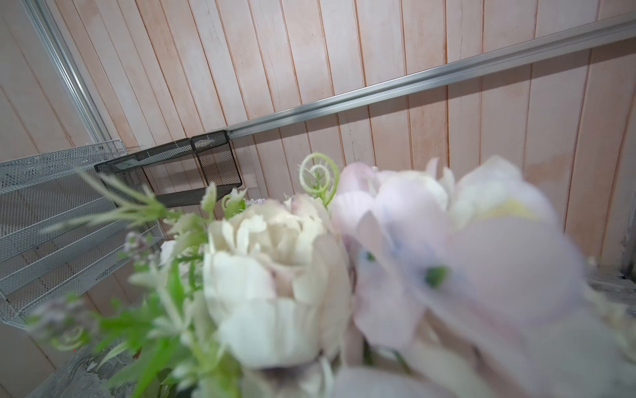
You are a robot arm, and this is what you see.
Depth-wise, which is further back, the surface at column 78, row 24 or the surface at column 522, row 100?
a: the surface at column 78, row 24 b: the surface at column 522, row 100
a
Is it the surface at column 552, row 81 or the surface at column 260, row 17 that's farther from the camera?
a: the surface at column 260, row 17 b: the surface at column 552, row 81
a
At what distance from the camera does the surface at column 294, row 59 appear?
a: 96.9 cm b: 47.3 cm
b
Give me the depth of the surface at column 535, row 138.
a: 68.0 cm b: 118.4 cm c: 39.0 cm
c
